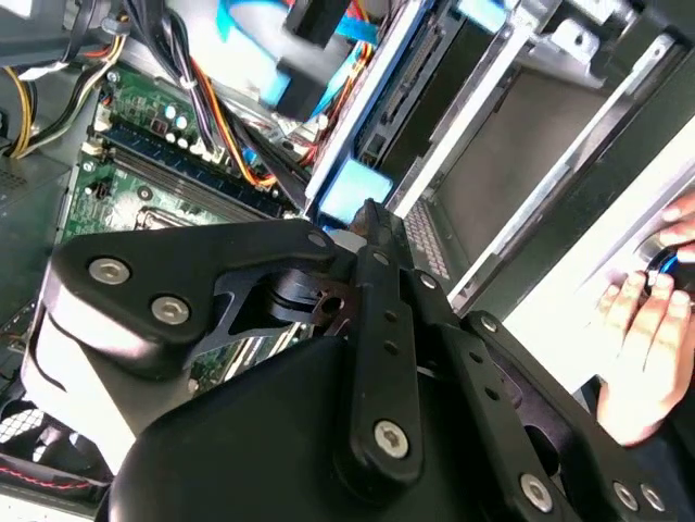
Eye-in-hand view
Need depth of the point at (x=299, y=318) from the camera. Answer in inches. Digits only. 4.4
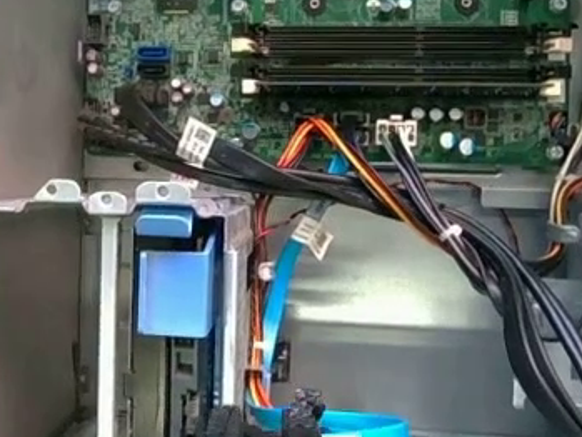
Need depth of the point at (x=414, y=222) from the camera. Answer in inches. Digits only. 11.2
